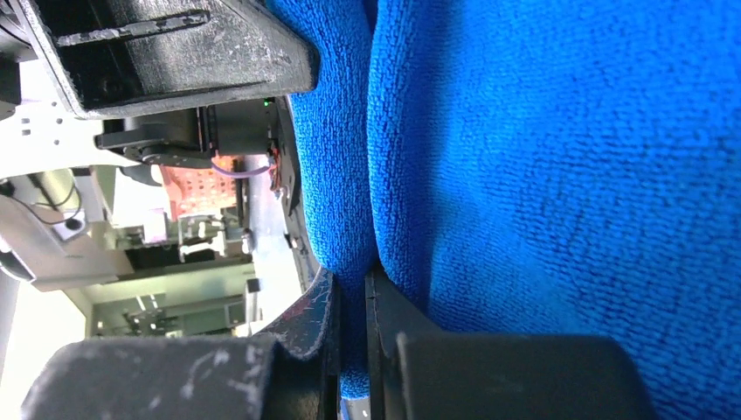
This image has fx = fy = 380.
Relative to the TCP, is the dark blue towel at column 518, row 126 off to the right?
yes
